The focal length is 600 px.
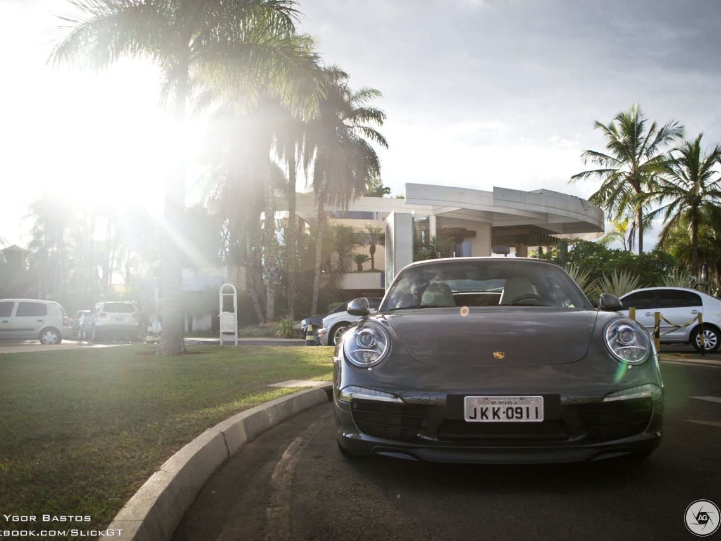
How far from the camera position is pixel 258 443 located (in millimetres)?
4692

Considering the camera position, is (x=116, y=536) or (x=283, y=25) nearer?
(x=116, y=536)

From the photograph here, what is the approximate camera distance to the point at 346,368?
358 centimetres

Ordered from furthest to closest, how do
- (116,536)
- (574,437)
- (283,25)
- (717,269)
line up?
(717,269) → (283,25) → (574,437) → (116,536)

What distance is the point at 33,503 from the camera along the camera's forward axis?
8.95 feet

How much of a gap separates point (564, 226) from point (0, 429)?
101 ft

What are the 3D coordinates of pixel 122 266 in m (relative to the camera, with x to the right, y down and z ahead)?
(-25.13, -0.40, 64.22)

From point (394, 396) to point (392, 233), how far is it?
14.1m

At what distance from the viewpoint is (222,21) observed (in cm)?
1158

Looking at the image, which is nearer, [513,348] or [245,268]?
[513,348]

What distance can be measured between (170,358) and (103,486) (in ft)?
26.6

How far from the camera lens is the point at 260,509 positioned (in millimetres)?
3104

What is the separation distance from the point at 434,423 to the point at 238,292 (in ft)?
93.1

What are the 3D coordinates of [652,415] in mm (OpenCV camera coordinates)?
(1599, 793, 3272)

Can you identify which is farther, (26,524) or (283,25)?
(283,25)

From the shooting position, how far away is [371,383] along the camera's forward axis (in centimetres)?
338

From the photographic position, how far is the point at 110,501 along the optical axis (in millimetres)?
2796

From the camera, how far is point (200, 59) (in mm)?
12175

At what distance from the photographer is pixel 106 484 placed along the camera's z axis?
3033mm

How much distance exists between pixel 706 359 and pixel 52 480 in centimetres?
1223

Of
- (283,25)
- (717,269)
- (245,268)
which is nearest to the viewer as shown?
(283,25)

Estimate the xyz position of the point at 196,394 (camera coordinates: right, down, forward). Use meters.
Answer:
(-1.64, 1.25, 6.09)

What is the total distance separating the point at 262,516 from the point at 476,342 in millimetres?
1490
